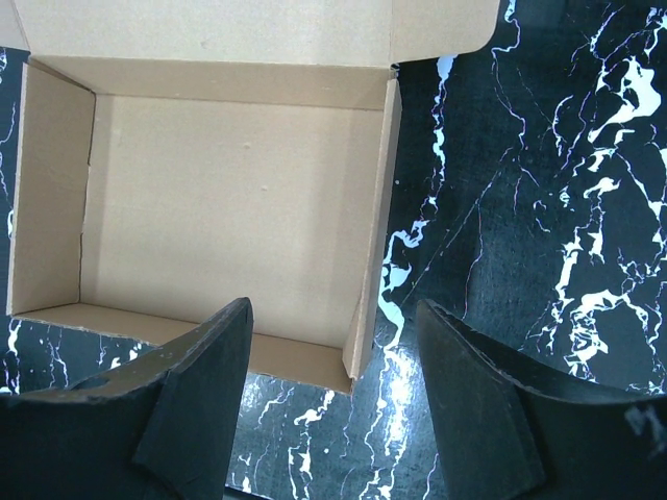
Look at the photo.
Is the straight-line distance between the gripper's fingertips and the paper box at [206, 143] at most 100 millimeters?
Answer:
no
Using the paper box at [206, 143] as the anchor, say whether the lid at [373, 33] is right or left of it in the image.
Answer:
right
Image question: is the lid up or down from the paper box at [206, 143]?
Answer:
up
